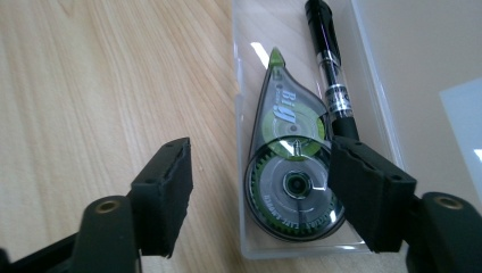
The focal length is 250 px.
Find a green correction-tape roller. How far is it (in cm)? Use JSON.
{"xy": [294, 206], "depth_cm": 11.3}
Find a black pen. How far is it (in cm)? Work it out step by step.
Pixel: (318, 11)
Endpoints: (321, 72), (340, 68)
Apparent size = sqrt((340 - 321)^2 + (72 - 68)^2) = 19 px
Actual size ≈ 1.1 cm
Depth = focal length * actual size / apparent size = 250 * 1.1 / 19 = 14.5 cm
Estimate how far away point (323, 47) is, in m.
0.147
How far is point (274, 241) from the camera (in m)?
0.117
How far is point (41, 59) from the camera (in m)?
0.150
